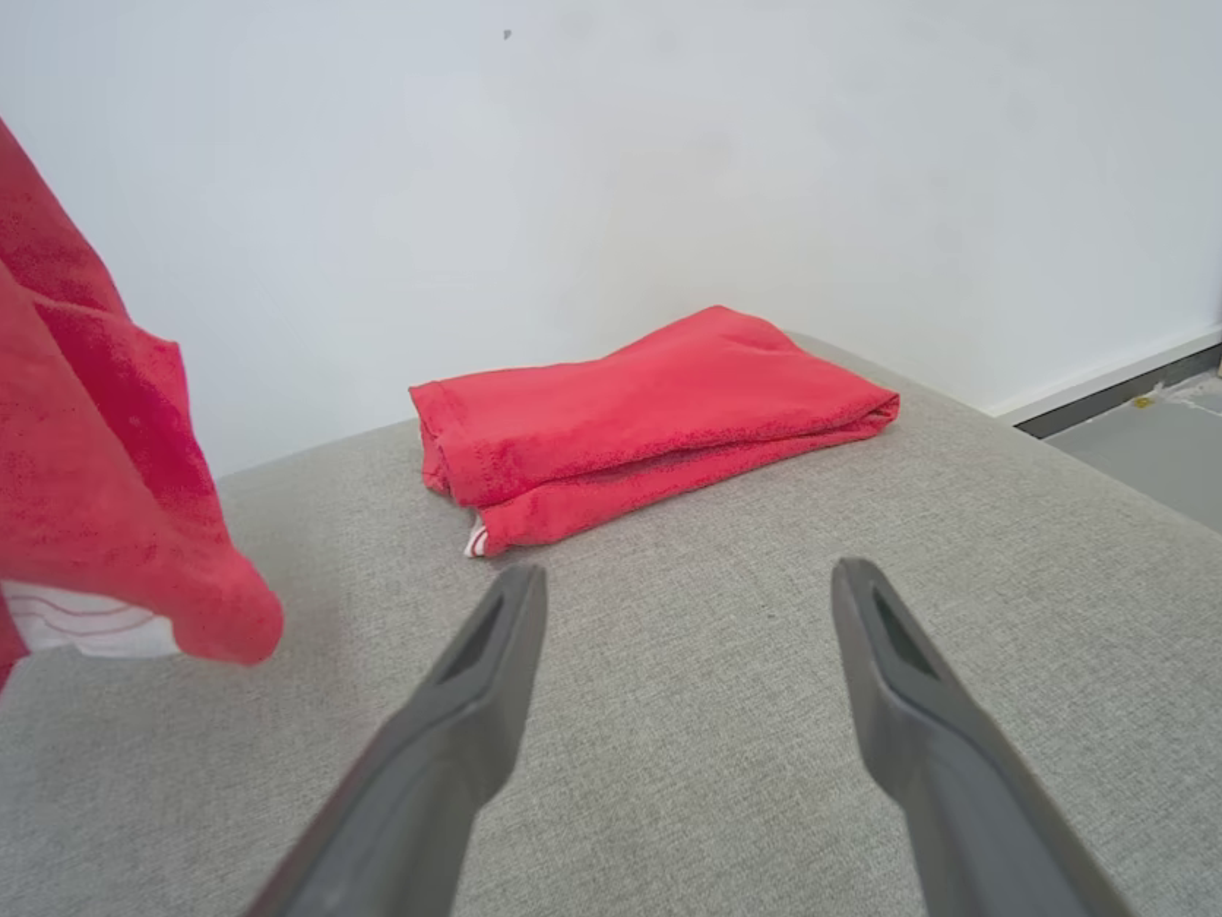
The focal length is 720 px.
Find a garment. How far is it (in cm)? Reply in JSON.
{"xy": [573, 440], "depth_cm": 29.4}
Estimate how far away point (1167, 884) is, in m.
0.17
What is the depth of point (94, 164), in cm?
45.1
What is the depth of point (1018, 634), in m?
0.24
